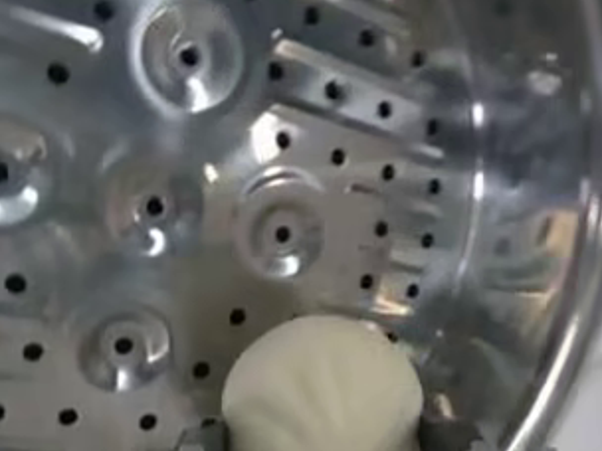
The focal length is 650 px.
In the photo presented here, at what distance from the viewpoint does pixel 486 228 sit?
27.4 centimetres

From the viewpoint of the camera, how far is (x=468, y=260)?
0.280 meters

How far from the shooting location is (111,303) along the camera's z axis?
0.758ft

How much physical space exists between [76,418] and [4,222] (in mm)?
76

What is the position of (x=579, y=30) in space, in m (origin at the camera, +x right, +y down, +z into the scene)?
(0.091, -0.063, 0.220)

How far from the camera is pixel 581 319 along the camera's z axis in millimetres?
239

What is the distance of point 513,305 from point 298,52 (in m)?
0.129

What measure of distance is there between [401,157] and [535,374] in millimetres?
102

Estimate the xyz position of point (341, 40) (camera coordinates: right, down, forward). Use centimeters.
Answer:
(1.5, -6.9, 25.2)

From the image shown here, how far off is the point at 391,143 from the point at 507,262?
0.219 feet

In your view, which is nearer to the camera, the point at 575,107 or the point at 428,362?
the point at 575,107

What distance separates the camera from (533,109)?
9.68 inches

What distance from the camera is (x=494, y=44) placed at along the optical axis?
0.820 ft

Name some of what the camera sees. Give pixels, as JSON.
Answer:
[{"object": "baozi", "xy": [317, 404]}]

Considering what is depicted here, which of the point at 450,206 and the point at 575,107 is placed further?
the point at 450,206

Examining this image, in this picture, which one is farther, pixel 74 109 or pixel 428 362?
pixel 428 362

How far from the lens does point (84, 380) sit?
23.0 cm

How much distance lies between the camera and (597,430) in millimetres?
512
